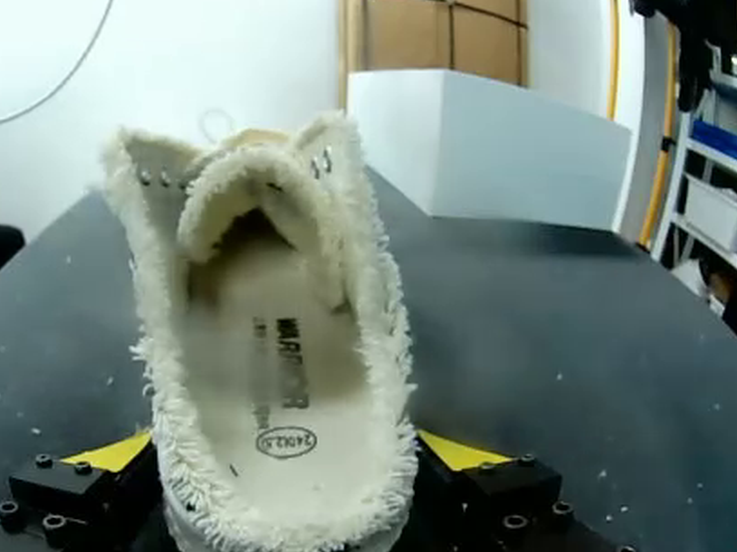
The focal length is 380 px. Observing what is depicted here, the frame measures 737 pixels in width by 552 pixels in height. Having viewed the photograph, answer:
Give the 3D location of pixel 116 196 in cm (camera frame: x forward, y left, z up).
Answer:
(9.9, 7.7, 2.7)

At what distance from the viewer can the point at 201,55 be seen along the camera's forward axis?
1.178 m

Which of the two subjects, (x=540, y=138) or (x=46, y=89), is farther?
(x=46, y=89)

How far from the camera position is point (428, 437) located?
0.104 meters

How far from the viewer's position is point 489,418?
0.490 feet

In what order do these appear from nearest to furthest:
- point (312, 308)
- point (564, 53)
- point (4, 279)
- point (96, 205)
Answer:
point (312, 308)
point (4, 279)
point (96, 205)
point (564, 53)

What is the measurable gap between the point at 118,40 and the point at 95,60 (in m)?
0.126

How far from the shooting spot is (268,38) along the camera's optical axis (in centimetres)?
122.4

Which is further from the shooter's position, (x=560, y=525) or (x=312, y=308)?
(x=312, y=308)

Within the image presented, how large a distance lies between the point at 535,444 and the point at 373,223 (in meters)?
0.111

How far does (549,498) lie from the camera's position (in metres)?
0.070

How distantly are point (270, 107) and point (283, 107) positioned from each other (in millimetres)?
49

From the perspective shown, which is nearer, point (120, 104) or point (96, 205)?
point (96, 205)

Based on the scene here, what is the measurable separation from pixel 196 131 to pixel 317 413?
4.843 ft

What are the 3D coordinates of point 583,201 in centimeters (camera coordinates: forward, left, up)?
(41.2, -26.9, 9.2)

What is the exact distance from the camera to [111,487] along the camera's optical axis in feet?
0.193

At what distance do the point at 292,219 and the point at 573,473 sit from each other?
6.07 inches

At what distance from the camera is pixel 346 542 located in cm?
6.1

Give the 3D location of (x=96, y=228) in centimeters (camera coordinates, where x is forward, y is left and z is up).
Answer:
(27.8, 23.9, 4.7)

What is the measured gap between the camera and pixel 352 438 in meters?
0.105

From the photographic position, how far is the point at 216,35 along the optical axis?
1161 millimetres

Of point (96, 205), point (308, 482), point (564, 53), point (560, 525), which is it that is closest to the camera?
point (560, 525)

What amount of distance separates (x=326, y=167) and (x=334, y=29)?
1467mm
